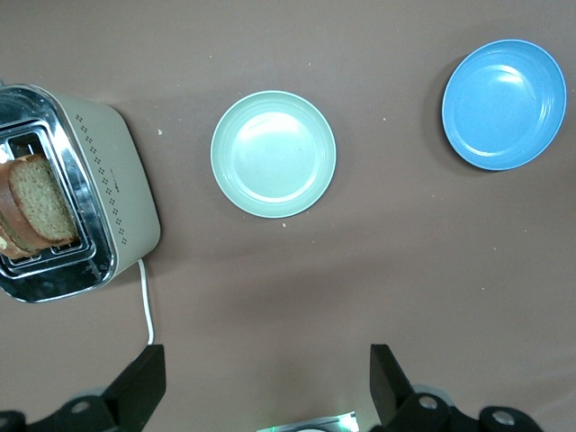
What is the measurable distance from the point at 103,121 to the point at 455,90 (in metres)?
0.53

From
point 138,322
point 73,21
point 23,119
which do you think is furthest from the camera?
point 138,322

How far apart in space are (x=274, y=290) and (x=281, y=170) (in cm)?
21.1

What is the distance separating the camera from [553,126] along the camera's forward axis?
0.56 metres

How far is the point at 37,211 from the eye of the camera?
377 mm

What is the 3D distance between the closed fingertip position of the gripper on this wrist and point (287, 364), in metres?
0.53

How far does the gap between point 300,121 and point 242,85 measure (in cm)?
10.7

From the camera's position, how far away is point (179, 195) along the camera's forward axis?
0.58m

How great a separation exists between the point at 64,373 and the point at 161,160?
1.441 feet

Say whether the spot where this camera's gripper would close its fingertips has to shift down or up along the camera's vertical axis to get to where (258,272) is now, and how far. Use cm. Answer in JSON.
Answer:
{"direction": "down", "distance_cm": 2.9}

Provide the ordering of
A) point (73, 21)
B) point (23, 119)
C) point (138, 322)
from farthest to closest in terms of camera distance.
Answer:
point (138, 322), point (73, 21), point (23, 119)

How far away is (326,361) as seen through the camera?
2.126ft

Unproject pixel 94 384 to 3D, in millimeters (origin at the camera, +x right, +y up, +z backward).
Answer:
(-367, -308, -646)

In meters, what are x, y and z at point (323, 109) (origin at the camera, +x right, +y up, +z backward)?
(0.053, 0.179, -0.563)

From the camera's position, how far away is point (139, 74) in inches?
21.48

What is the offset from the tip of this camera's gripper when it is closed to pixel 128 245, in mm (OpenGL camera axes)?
(-204, 29, -292)

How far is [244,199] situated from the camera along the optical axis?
57.4 cm

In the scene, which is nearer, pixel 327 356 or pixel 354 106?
pixel 354 106

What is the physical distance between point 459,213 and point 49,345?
76.8 centimetres

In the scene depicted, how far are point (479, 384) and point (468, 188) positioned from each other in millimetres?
381

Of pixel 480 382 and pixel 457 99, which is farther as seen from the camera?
pixel 480 382

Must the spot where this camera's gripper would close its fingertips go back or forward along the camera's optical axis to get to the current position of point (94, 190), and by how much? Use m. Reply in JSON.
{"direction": "forward", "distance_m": 0.244}

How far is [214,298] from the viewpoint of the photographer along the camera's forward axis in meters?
0.62

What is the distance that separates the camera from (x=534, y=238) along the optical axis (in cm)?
61.1

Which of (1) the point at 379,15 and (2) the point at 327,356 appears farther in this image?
(2) the point at 327,356

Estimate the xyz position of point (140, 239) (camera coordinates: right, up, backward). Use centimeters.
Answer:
(-21.5, -2.8, -49.7)

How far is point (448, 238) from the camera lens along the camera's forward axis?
0.61 meters
